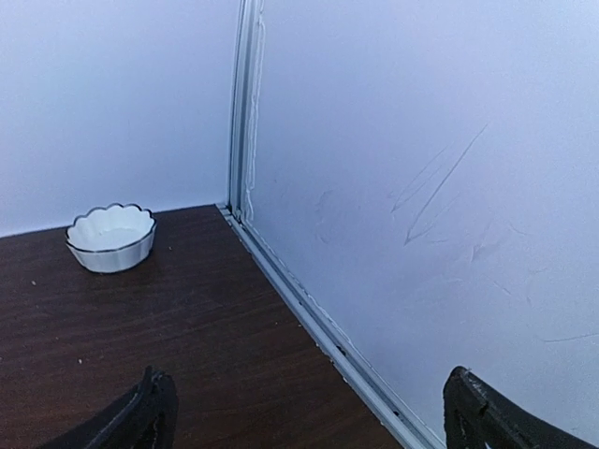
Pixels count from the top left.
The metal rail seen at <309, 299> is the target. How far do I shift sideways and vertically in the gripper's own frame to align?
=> 0.004 m right and 0.171 m down
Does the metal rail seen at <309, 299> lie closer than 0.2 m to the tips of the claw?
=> no
